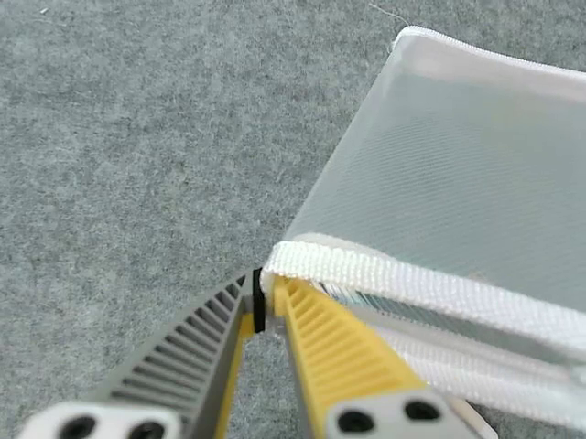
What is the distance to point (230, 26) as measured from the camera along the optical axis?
0.817ft

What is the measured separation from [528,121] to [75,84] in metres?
0.239

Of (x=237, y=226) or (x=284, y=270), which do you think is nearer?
(x=284, y=270)

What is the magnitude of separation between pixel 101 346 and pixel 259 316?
0.165 metres

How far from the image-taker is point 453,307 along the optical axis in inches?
3.83

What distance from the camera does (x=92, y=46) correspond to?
239 mm

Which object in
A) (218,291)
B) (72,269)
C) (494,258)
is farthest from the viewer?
(72,269)

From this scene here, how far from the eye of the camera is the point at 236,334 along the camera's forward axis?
0.091 meters

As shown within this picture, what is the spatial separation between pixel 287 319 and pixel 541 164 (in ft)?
0.503

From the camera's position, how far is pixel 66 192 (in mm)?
233

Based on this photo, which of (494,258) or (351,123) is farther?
(351,123)

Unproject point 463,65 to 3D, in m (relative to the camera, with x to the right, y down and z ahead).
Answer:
(0.093, -0.077, 0.216)

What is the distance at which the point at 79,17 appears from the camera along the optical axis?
0.240 m

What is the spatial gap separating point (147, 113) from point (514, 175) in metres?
0.192

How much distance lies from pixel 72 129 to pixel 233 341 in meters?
0.198

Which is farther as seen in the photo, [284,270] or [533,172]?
[533,172]

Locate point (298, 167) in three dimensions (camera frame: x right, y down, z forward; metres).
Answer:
(0.009, -0.028, 0.249)

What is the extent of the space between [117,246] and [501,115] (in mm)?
212

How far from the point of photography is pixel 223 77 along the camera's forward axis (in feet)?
0.809

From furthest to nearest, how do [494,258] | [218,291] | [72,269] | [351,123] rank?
[351,123]
[72,269]
[494,258]
[218,291]

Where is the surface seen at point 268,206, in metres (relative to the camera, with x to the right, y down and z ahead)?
(-0.009, -0.005, 0.245)

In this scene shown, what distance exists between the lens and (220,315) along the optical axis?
0.092 m

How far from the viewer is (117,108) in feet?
0.784
